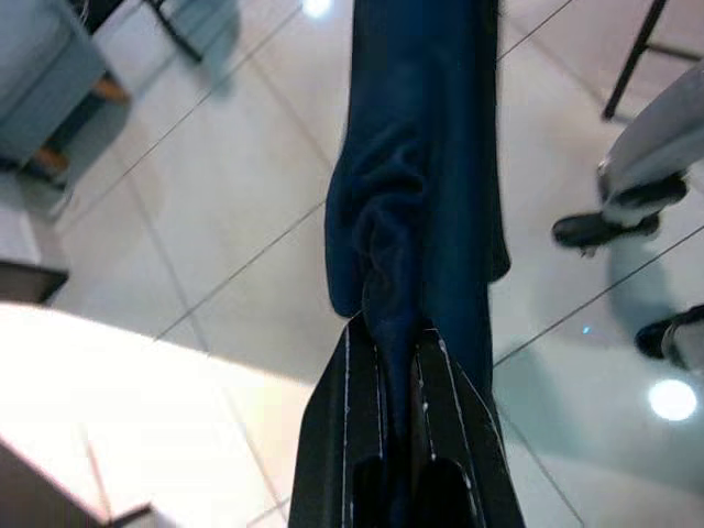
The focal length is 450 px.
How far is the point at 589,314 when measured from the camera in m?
0.83

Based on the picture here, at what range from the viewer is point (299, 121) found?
45.26 inches

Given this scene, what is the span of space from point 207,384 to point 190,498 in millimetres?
259

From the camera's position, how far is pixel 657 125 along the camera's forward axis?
46.0 cm

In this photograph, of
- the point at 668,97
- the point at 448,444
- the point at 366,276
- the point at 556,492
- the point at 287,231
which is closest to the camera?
the point at 448,444

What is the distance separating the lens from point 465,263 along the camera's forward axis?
0.391 ft

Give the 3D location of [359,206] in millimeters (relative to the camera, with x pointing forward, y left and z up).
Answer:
(115, -1, 14)

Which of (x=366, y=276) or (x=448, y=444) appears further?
(x=366, y=276)

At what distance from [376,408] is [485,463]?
0.060 ft

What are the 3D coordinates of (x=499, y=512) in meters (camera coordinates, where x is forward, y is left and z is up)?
(0.063, -0.021, -0.036)

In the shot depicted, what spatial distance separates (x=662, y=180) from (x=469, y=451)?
0.61 meters

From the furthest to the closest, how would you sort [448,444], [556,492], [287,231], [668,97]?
[287,231] > [556,492] > [668,97] > [448,444]

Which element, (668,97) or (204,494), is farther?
(204,494)

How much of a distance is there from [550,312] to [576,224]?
6.88 inches

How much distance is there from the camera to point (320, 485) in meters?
0.06

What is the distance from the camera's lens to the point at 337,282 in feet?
0.42

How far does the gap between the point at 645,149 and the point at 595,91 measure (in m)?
0.52

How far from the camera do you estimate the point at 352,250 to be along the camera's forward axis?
118mm

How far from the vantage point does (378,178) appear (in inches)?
4.44

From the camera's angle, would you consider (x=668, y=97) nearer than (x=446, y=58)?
No

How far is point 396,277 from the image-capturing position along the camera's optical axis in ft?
0.31

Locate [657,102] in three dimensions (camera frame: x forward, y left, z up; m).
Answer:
(0.459, -0.315, 0.164)

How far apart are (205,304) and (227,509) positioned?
47.3 centimetres
